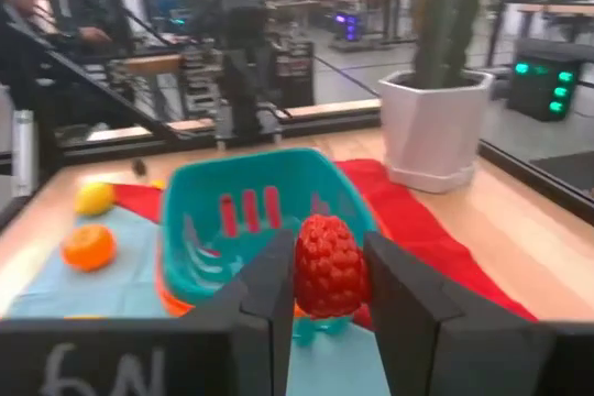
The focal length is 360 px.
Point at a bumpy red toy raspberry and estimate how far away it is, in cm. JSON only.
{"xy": [332, 290], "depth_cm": 9.3}
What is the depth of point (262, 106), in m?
0.69
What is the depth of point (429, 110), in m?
0.43
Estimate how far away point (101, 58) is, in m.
1.84
